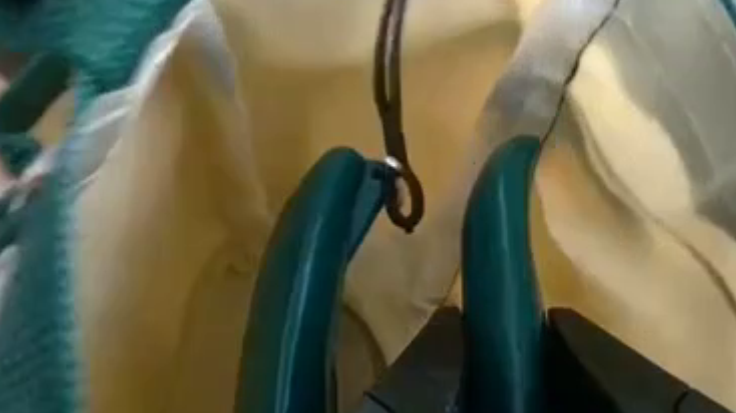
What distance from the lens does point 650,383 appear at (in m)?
0.07

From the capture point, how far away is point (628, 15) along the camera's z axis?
0.11m

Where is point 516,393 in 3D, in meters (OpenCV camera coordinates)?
(0.020, 0.025, 0.086)

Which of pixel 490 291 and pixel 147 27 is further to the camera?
pixel 147 27

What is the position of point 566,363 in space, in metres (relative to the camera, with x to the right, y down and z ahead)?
(0.027, 0.021, 0.086)

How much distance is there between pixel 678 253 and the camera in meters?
0.12

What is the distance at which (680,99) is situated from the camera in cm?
10.7

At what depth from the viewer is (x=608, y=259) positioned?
0.397 ft

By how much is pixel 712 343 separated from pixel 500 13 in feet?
0.27

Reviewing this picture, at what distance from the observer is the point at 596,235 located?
12.2cm

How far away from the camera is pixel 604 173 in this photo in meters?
0.12

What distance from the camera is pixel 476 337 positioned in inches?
3.62

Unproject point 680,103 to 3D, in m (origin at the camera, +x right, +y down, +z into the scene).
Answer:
(0.054, -0.018, 0.107)

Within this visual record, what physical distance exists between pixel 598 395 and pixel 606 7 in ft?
0.23

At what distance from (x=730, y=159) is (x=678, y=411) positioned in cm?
5.3

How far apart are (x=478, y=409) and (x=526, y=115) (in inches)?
2.44

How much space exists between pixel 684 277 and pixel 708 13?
4.7 centimetres

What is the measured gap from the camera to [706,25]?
0.332ft

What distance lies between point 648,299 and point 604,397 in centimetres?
5.3
